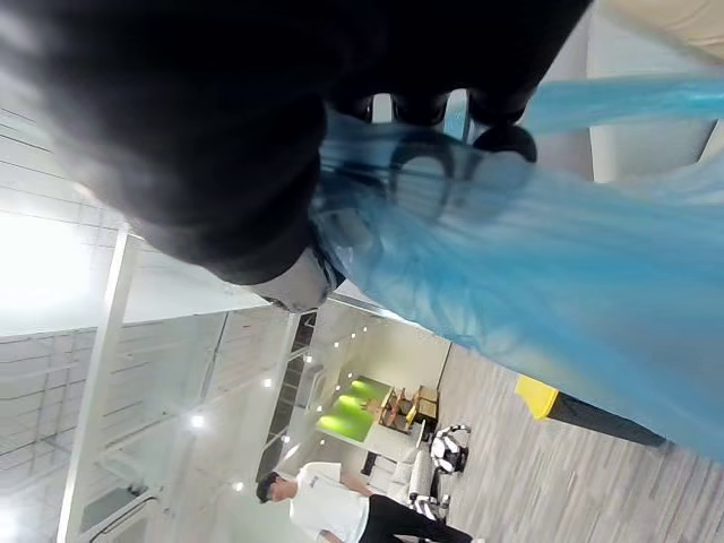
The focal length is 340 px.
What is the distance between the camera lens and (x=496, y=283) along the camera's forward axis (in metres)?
0.087

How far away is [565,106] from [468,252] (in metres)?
0.067

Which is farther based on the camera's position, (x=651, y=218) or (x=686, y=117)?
(x=686, y=117)

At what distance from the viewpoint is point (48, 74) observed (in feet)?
0.117

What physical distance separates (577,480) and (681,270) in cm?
206.4

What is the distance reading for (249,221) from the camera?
58mm

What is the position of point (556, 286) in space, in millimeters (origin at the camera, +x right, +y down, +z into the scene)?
(49, 1, 82)

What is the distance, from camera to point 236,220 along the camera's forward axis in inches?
2.21

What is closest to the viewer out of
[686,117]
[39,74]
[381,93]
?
[39,74]

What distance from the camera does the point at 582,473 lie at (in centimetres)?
159.5

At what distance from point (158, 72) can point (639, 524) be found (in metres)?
1.694

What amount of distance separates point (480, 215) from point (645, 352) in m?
0.045

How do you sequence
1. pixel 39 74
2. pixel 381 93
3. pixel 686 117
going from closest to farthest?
pixel 39 74
pixel 381 93
pixel 686 117

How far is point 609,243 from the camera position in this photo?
7.7cm

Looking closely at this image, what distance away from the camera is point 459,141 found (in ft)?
0.274

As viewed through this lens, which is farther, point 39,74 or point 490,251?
point 490,251

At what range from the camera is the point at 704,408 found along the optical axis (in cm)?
6.8

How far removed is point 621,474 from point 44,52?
72.41 inches

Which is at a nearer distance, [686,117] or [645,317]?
[645,317]

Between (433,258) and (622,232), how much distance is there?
0.136 ft

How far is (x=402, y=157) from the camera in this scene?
0.272 ft

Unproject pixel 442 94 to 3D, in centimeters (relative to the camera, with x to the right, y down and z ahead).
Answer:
(1.8, -3.6, 6.7)

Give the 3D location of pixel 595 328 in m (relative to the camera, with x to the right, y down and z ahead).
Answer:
(0.055, 0.011, 0.077)
